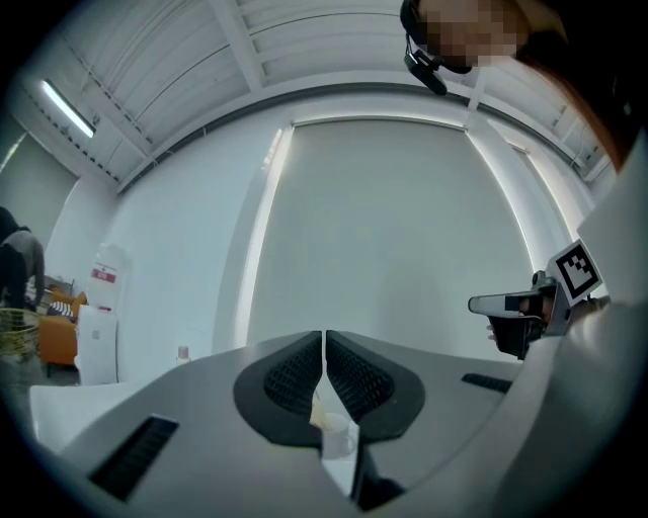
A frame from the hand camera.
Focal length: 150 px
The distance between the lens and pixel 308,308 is 23 in.
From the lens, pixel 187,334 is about 17 in away.
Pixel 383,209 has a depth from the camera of 27 in.
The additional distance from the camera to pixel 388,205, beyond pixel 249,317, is 4 in.
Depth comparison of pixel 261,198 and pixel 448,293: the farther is pixel 261,198.
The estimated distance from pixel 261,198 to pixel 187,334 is 28 in.
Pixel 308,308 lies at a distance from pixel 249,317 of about 10 in.
